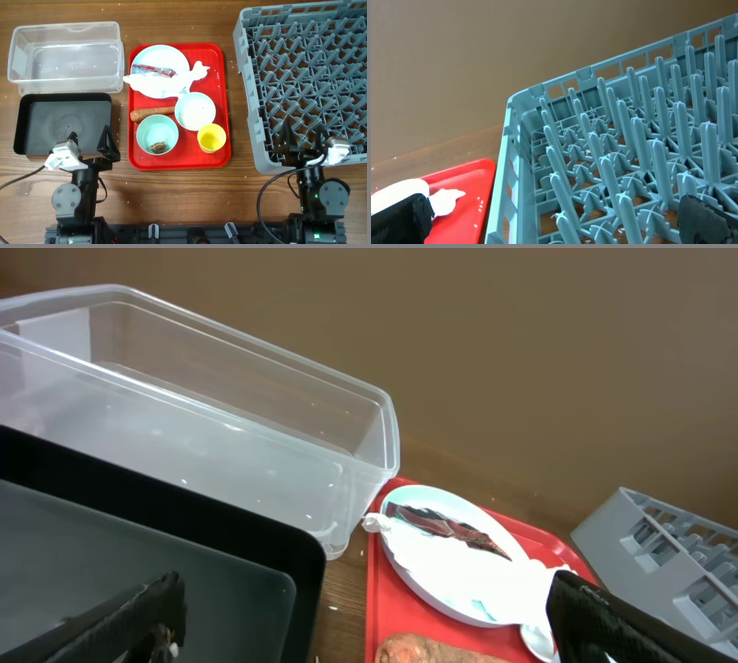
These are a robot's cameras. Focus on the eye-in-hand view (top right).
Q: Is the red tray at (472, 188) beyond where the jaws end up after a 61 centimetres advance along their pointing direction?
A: No
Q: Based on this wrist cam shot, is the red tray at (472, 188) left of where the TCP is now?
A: Yes
